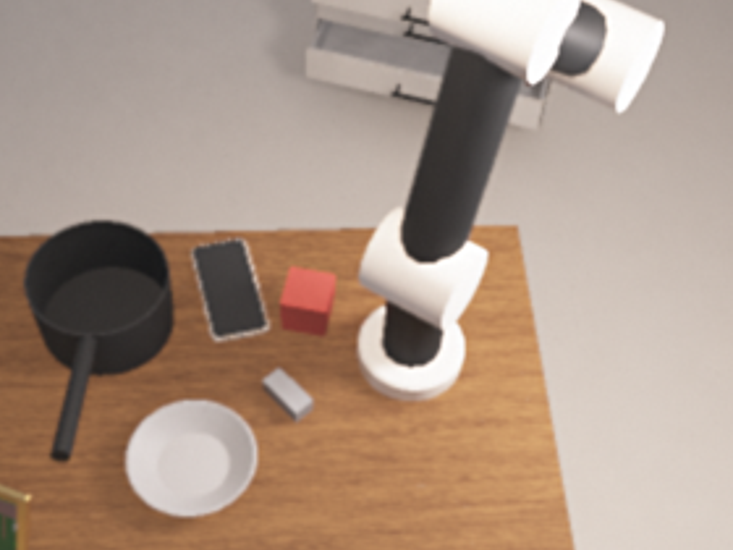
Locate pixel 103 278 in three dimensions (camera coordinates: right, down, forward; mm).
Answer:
(-337, 6, 1500)

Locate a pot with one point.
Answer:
(98,297)

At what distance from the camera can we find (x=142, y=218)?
8.026 ft

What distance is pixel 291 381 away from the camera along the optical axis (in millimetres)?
1404

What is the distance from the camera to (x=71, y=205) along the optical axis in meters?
2.457

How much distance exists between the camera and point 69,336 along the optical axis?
1.349 meters

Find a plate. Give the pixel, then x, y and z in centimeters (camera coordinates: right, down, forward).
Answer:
(192,457), at (-20.4, 21.4, 135.8)

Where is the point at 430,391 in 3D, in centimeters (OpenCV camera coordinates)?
(7.8, 14.2, 140.7)

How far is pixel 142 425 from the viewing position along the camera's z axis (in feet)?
4.448

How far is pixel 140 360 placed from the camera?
1.418 meters

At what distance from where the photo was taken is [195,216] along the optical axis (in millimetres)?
2458

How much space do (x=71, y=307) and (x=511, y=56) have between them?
0.686 m

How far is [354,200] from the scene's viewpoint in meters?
2.505

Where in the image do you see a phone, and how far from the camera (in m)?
(229, 289), 1.495 m

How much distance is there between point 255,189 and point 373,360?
3.801 ft

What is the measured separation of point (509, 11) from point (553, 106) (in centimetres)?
167.6
